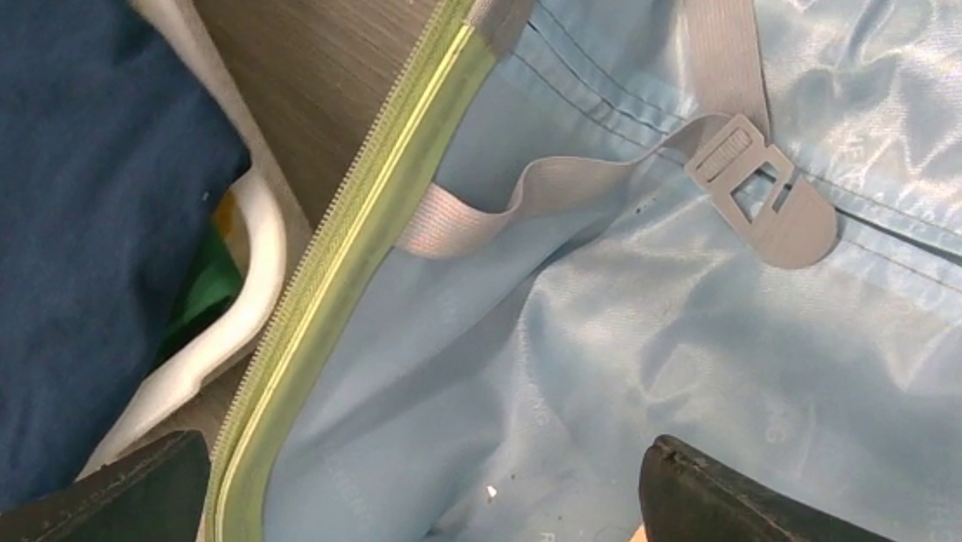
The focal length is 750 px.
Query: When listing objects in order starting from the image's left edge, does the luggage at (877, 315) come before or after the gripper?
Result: after
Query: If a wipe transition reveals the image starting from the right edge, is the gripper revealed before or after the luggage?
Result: after
